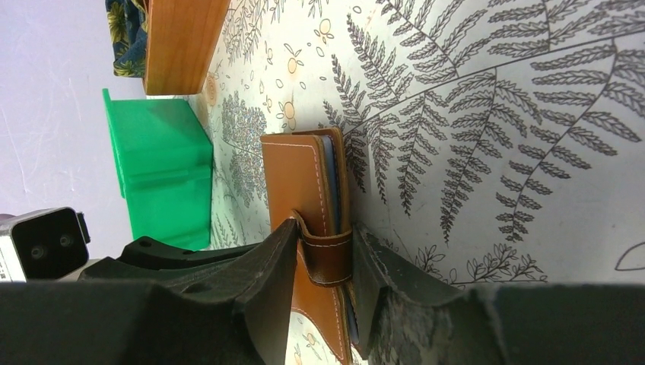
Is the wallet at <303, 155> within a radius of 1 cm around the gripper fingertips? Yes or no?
no
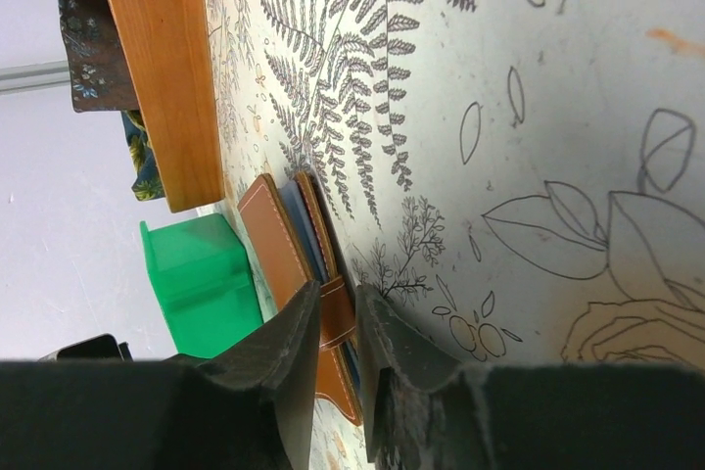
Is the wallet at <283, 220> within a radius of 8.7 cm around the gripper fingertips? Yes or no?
yes
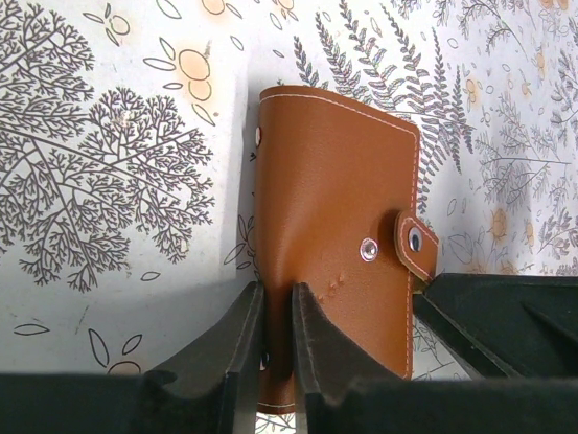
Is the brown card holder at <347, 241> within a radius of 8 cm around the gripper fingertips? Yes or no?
yes
